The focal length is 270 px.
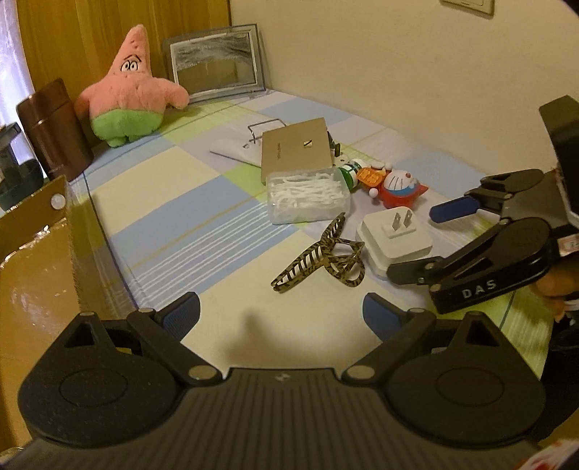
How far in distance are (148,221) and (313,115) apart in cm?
34.7

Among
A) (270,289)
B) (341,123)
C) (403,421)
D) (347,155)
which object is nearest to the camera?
(403,421)

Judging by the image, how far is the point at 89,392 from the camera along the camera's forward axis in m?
0.043

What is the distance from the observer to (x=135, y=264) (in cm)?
25.3

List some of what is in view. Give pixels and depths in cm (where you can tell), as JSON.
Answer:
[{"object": "pink star plush", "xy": [127, 90], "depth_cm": 37.7}, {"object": "brown canister", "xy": [53, 127]}]

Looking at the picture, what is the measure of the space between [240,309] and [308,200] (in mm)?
127

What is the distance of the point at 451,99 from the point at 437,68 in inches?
2.05

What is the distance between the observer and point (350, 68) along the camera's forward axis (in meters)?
0.423

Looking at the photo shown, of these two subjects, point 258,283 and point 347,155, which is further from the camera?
point 347,155

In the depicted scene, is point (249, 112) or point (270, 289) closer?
point (270, 289)

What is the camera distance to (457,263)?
5.78 inches

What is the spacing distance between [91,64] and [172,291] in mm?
516

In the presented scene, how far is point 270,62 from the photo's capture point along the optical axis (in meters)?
0.551

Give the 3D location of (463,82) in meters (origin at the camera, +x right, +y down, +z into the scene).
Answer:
(0.267, -0.218, 0.288)

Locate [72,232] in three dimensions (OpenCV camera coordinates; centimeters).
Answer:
(-21.0, 0.2, 21.1)

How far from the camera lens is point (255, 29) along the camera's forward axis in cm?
48.8

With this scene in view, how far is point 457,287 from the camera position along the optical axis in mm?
130

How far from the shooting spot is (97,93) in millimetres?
373
